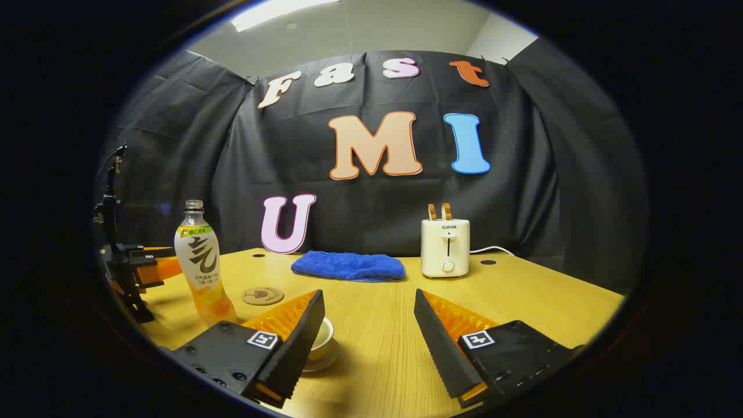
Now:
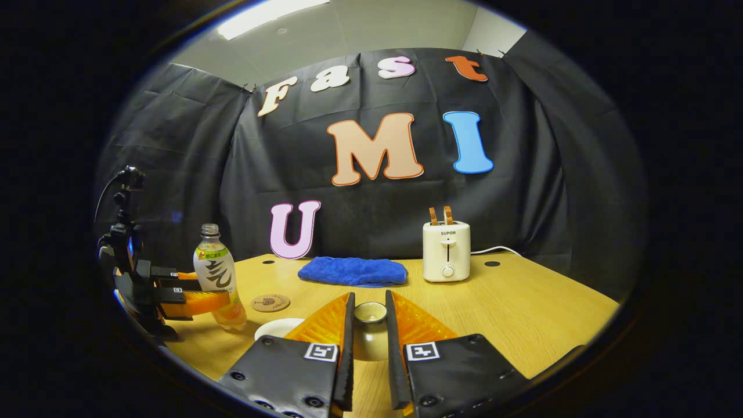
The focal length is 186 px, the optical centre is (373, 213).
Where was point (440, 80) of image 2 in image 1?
[443, 83]
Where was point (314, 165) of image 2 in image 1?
[312, 158]
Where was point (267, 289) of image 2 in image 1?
[258, 282]
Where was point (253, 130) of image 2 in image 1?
[251, 122]
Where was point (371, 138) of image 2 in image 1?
[372, 134]
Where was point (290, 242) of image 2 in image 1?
[282, 236]
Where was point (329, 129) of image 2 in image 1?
[331, 123]
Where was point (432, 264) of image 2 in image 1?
[432, 259]
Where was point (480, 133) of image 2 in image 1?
[479, 135]
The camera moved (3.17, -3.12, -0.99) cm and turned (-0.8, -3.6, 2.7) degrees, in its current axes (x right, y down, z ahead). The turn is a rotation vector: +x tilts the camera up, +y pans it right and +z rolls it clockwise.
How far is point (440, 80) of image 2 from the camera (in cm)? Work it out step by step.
Match in image 1: (443, 83)
Lens distortion: too large to triangulate
Estimated depth ~ 66.7 cm
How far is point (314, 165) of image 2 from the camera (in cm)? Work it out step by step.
Match in image 1: (312, 158)
Lens distortion: too large to triangulate
Estimated depth ~ 83.3 cm
